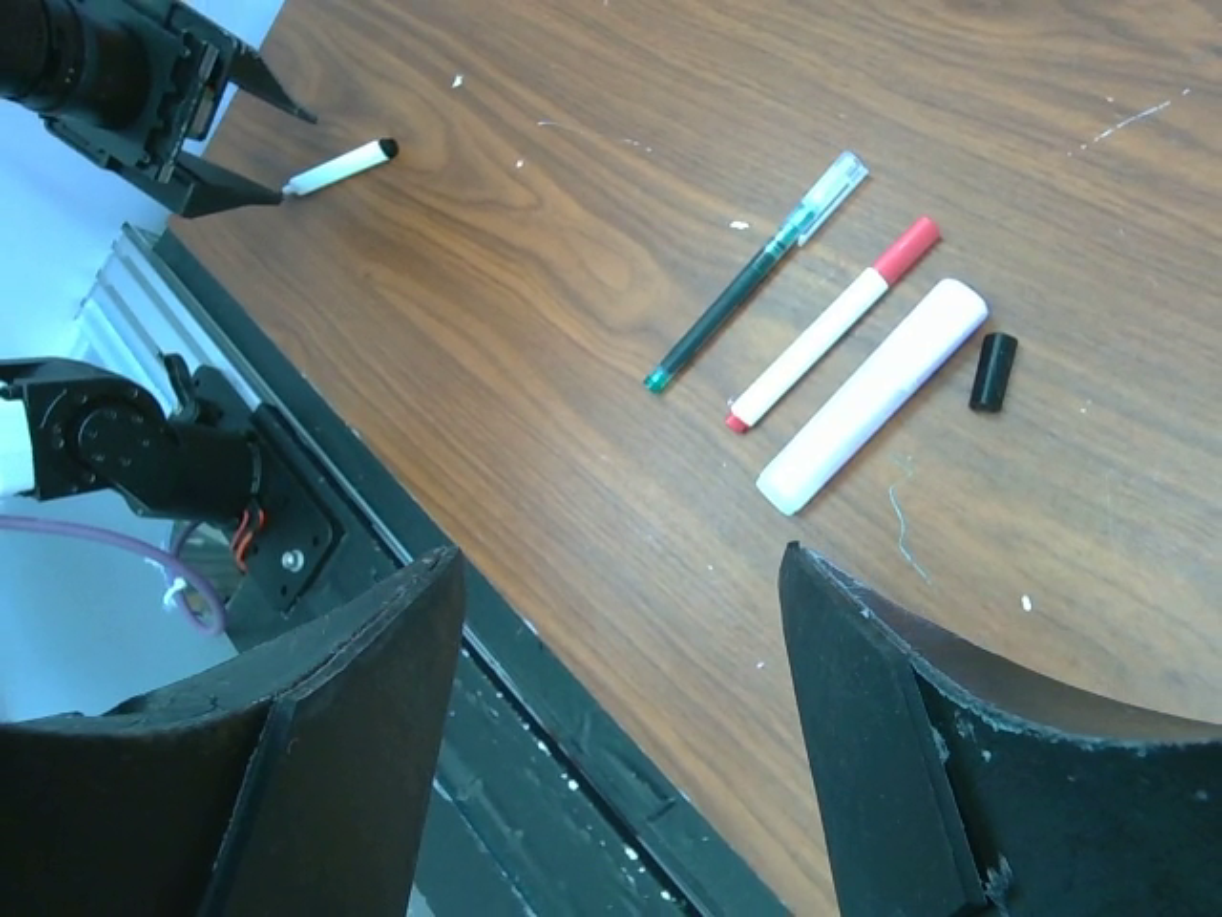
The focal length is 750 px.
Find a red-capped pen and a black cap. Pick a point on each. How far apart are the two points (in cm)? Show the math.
Red-capped pen: pixel (833, 321), depth ≈ 33.1 cm
Black cap: pixel (993, 373), depth ≈ 29.7 cm
Offset across the image ≈ 6.1 cm
Depth offset = 33.1 - 29.7 = 3.4 cm
Straight-line distance = sqrt(offset across the image^2 + depth offset^2) = sqrt(6.1^2 + 3.4^2) = 7.0 cm
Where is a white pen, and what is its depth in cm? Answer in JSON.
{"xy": [340, 169], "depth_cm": 50.8}
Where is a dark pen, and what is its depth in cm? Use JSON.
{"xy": [751, 276], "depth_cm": 35.5}
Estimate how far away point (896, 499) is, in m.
0.316
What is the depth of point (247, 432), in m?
0.503
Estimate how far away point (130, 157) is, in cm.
41.0
